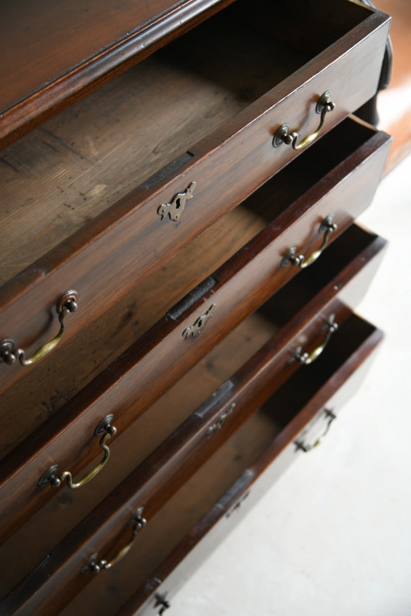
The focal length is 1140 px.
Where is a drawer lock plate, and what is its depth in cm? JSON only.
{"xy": [177, 204], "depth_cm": 108.9}
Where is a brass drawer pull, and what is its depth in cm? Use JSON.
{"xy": [91, 474], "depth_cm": 115.3}
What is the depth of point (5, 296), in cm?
95.8
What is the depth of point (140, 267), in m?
1.103
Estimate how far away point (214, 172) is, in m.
1.111
